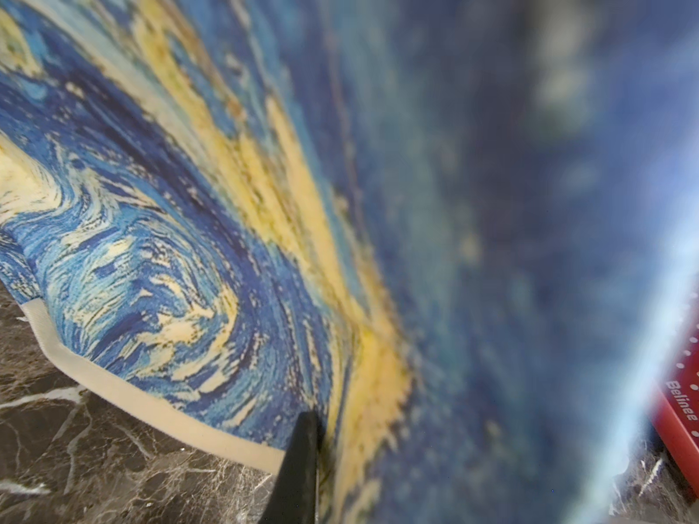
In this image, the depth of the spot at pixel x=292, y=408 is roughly 91 mm.
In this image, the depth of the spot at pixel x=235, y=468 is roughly 193 mm.
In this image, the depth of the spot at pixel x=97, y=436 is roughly 167 mm.
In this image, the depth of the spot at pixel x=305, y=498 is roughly 62 mm.
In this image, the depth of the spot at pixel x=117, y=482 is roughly 164 mm.
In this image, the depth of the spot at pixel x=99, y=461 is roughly 164 mm.
